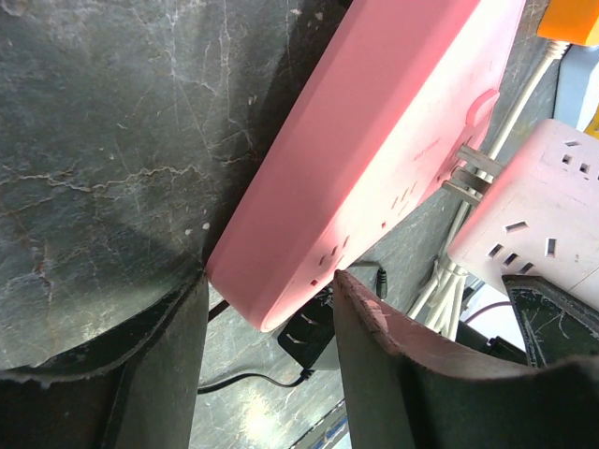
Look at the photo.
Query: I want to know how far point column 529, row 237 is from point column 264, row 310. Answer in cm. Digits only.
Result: 10.3
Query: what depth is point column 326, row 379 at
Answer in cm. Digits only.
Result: 34.3
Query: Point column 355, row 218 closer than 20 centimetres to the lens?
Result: Yep.
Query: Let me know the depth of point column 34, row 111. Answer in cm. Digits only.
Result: 8.1
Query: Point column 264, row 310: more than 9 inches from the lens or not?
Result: Nope.
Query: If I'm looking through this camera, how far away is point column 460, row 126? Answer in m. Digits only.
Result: 0.160
